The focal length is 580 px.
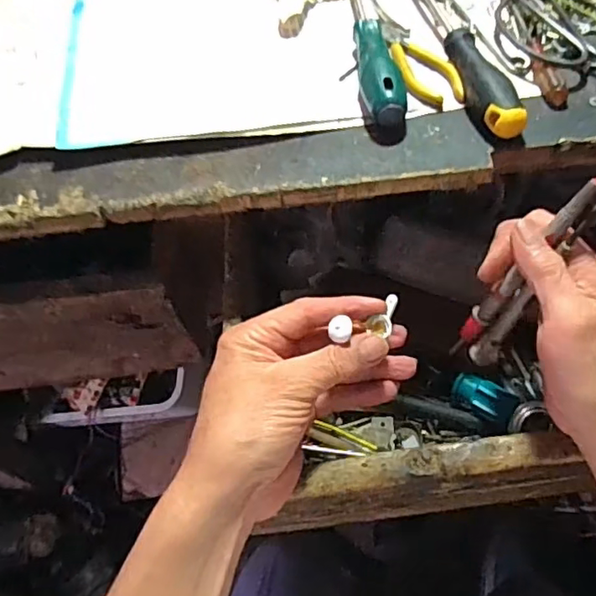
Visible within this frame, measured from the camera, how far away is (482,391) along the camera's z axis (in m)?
0.444

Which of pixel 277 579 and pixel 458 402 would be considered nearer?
pixel 458 402

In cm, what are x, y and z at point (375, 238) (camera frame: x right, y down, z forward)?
(6.9, -5.2, 49.3)

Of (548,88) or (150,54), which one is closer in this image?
(548,88)

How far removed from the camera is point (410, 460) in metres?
0.353

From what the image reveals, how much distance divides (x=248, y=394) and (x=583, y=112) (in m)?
0.293

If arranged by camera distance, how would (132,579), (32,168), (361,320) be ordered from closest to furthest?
(132,579) → (361,320) → (32,168)

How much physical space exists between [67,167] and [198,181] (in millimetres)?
86

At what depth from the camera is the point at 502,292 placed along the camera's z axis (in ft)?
1.109

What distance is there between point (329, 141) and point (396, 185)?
56mm

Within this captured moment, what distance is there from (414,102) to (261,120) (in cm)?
10.7

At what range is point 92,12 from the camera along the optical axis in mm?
464

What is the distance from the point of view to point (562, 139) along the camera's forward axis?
0.362 m

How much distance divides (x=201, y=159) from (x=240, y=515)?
21.4 cm

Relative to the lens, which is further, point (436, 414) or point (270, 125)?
point (436, 414)

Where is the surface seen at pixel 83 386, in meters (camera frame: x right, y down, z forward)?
(-0.296, 0.121, 0.881)

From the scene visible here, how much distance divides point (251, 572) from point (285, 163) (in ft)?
1.380

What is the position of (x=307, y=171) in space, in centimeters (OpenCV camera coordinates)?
(0.7, -8.2, 36.7)

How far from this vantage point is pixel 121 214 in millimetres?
369

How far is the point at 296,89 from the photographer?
0.401 m

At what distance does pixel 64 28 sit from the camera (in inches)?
17.87

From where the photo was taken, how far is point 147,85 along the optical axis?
41.0 cm

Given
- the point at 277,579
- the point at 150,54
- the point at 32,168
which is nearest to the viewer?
the point at 32,168
